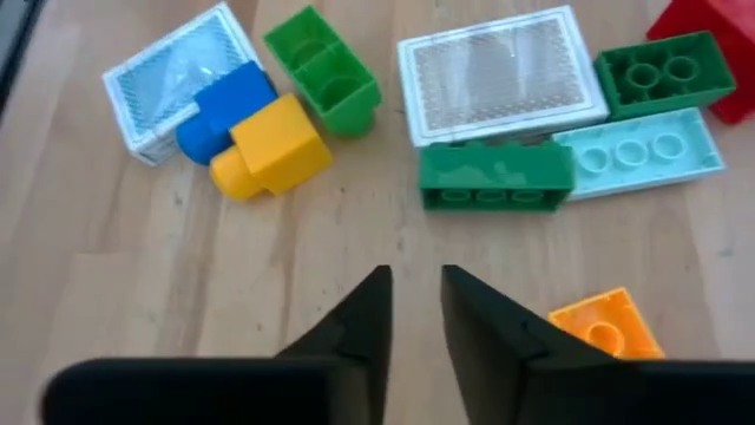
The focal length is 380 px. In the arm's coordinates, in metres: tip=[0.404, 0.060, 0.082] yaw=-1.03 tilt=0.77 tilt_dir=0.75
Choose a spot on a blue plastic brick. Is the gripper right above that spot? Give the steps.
Blue plastic brick: pixel (651, 151)
Spot straight below the gripper: (434, 313)
Error right in the image ≈ 0.103 m
Error up in the image ≈ 0.067 m
Image right, in the arm's axes = (cos(yaw), sin(yaw)) = (cos(-1.03), sin(-1.03)) = (0.515, -0.857)
Image up, in the arm's axes = (-sin(yaw), cos(yaw)) = (0.857, 0.515)
Move = error right × image right + error up × image up = 0.103 × (0.515, -0.857) + 0.067 × (0.857, 0.515) = (0.110, -0.054) m
Target = tip + move = (0.404, 0.060) + (0.110, -0.054) = (0.514, 0.006) m
Length of the move = √(0.110² + (-0.054)²) = 0.123 m
Lined up (within 0.02 m)? 0.123 ≥ 0.02, so no
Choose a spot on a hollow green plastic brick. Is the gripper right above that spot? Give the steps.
Hollow green plastic brick: pixel (662, 76)
Spot straight below the gripper: (434, 313)
Error right in the image ≈ 0.110 m
Error up in the image ≈ 0.098 m
Image right, in the arm's axes = (cos(yaw), sin(yaw)) = (cos(-1.03), sin(-1.03)) = (0.515, -0.857)
Image up, in the arm's axes = (-sin(yaw), cos(yaw)) = (0.857, 0.515)
Move = error right × image right + error up × image up = 0.110 × (0.515, -0.857) + 0.098 × (0.857, 0.515) = (0.141, -0.044) m
Target = tip + move = (0.404, 0.060) + (0.141, -0.044) = (0.545, 0.016) m
Length of the move = √(0.141² + (-0.044)²) = 0.148 m
Lined up (within 0.02 m)? 0.148 ≥ 0.02, so no
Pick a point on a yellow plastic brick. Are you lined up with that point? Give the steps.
Yellow plastic brick: pixel (276, 155)
Spot straight below the gripper: (434, 313)
Error right in the image ≈ -0.069 m
Error up in the image ≈ 0.070 m
Image right, in the arm's axes = (cos(yaw), sin(yaw)) = (cos(-1.03), sin(-1.03)) = (0.515, -0.857)
Image up, in the arm's axes = (-sin(yaw), cos(yaw)) = (0.857, 0.515)
Move = error right × image right + error up × image up = -0.069 × (0.515, -0.857) + 0.070 × (0.857, 0.515) = (0.024, 0.095) m
Target = tip + move = (0.404, 0.060) + (0.024, 0.095) = (0.428, 0.155) m
Length of the move = √(0.024² + 0.095²) = 0.098 m
Lined up (within 0.02 m)? 0.098 ≥ 0.02, so no
